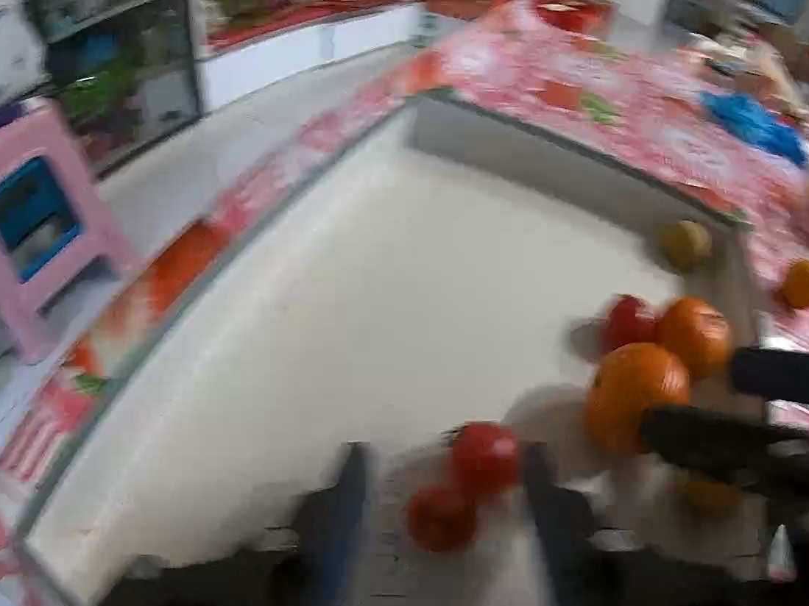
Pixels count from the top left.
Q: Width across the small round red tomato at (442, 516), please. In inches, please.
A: 0.8 inches
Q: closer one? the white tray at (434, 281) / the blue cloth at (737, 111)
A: the white tray
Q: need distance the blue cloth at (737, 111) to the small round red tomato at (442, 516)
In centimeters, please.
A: 57.2 centimeters
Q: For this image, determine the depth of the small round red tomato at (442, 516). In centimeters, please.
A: 11.9 centimeters
